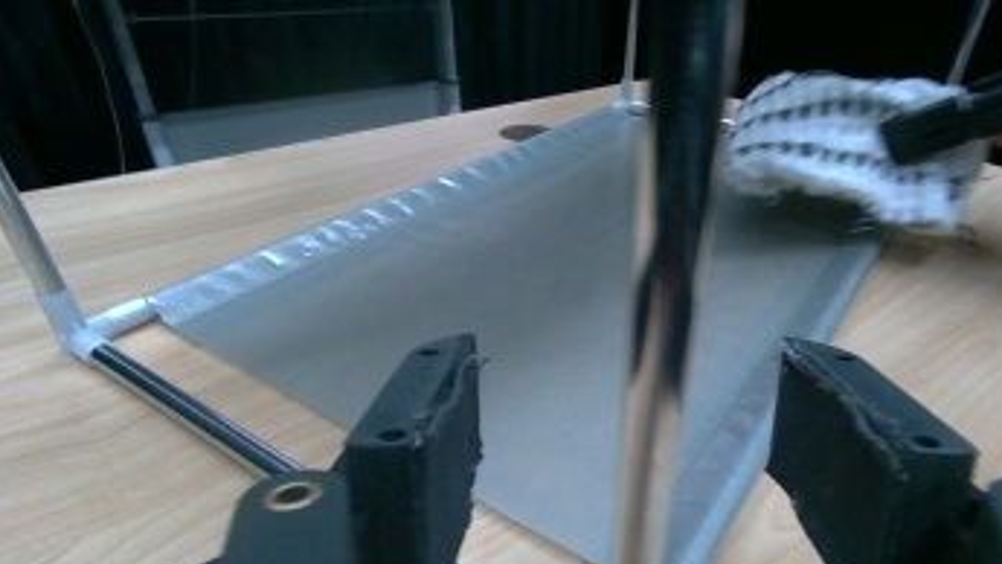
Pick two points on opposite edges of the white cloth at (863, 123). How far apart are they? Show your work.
Physical size ≈ 6.9 cm
Opposite edges: (847, 199), (872, 83)
Size in pixels = sqrt((872 - 847)^2 + (199 - 83)^2) = 119 px
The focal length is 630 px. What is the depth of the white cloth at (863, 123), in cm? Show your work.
Depth = focal length * physical size / size in pixels = 630 * 6.9 / 119 = 36.5 cm
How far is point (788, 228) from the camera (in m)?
0.390
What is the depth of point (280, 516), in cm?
6.5
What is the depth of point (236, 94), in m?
1.598
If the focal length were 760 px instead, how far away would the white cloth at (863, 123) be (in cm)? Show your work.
Depth = focal length * physical size / size in pixels = 760 * 6.9 / 119 = 44.1 cm
